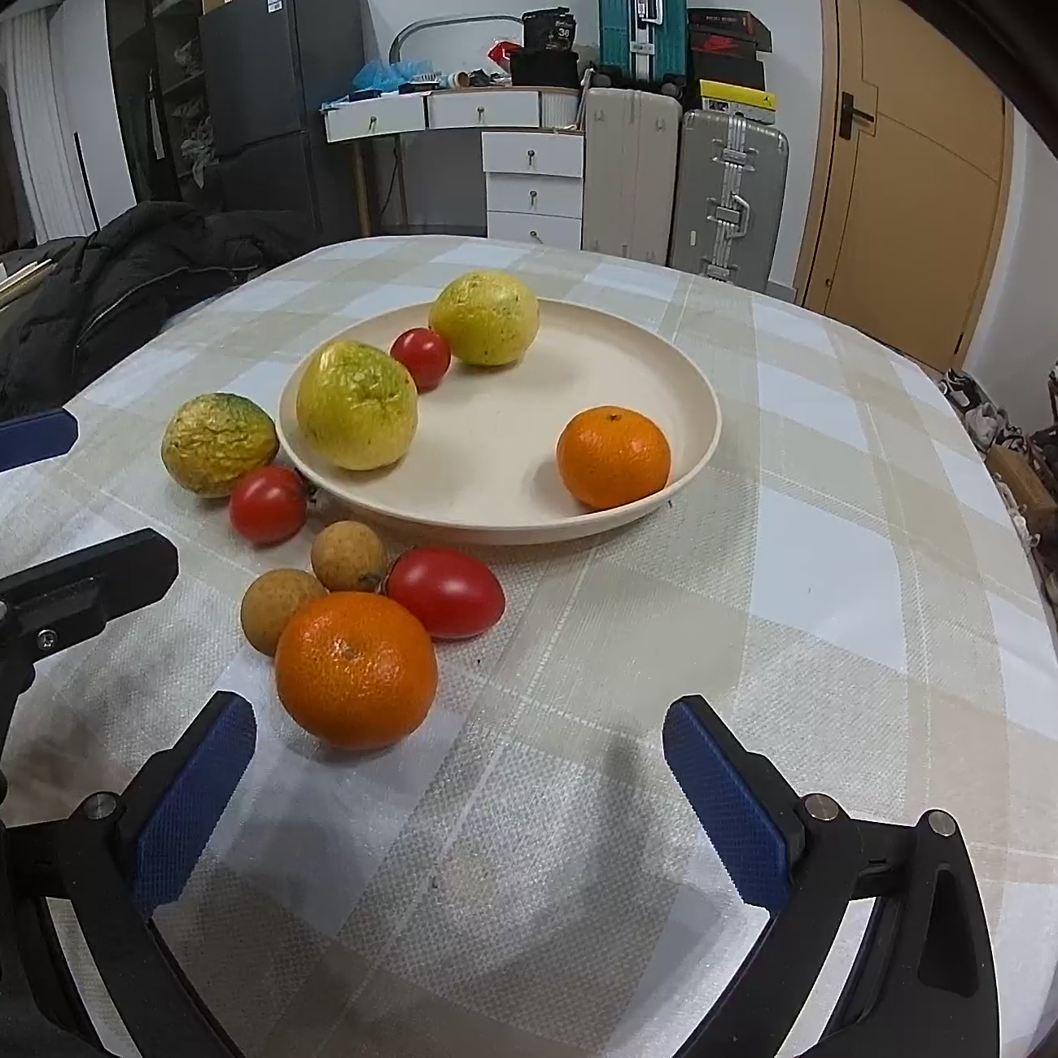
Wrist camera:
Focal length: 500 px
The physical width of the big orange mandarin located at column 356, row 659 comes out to 4.3 cm.
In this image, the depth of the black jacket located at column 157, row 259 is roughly 59.3 cm.
